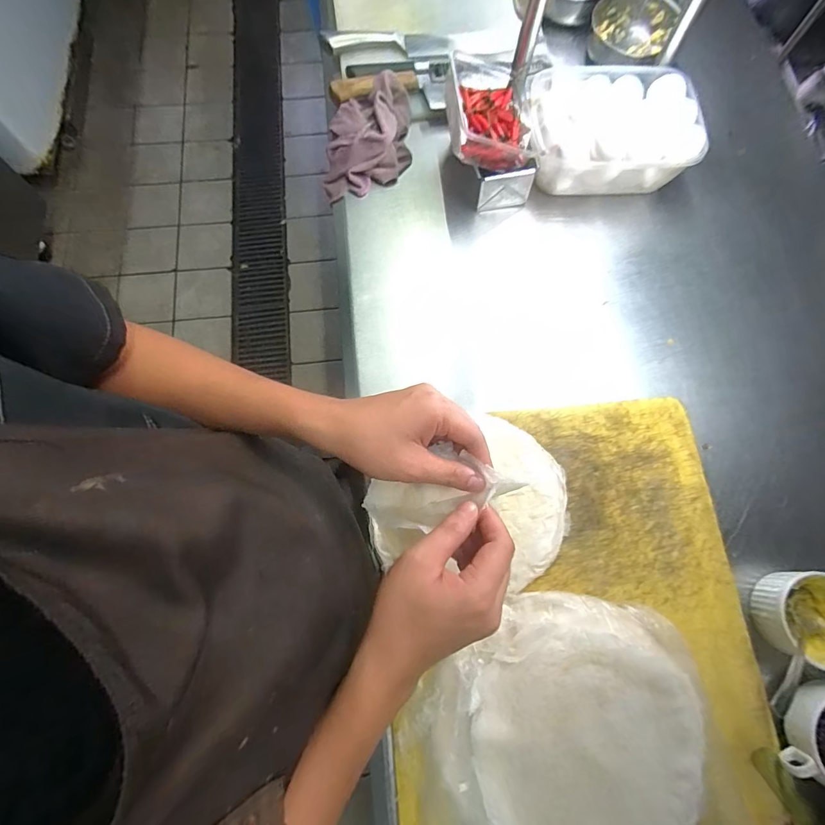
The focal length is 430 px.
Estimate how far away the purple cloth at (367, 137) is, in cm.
65.3
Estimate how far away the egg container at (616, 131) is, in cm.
63.3
